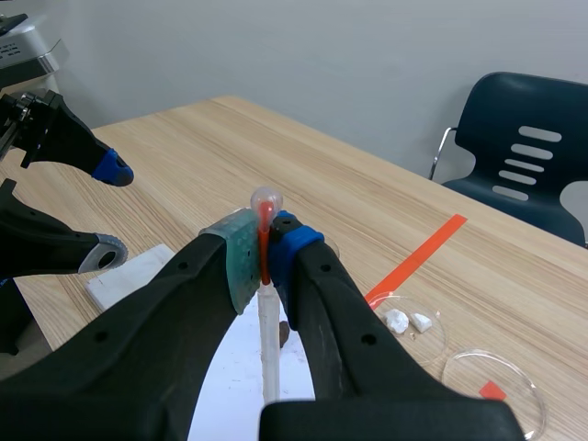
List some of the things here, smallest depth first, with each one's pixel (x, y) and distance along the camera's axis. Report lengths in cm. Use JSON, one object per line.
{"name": "white paper sheet", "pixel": [230, 404], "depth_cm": 32.1}
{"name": "orange square piece", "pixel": [491, 390], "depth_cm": 34.5}
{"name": "clear petri dish", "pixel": [476, 373], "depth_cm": 35.9}
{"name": "small brown object", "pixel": [284, 327], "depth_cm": 37.0}
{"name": "clear petri dish", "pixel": [427, 347], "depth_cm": 38.0}
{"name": "white chunk", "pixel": [396, 319], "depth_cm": 39.1}
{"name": "white chunk", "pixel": [421, 322], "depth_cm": 39.7}
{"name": "orange tape strip", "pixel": [397, 277], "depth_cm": 46.1}
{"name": "dark blue plastic chair", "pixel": [526, 136], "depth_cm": 100.5}

